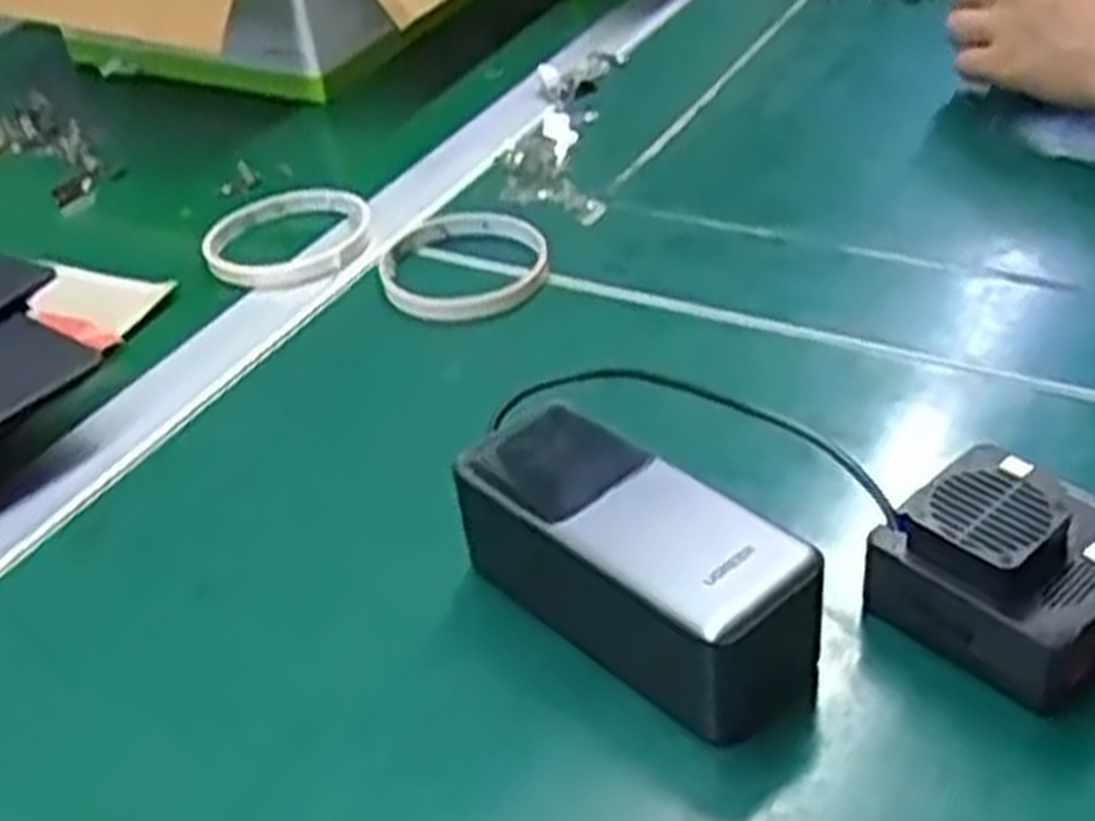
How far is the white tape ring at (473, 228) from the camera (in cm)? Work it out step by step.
Endpoints: (379, 279), (549, 251)
Physical span ≈ 8.5 cm
Apparent span = sqrt((549 - 379)^2 + (279 - 251)^2) = 172 px
Focal length ≈ 1270 px
Distance = focal length * physical span / apparent span = 1270 * 8.5 / 172 = 62.8 cm
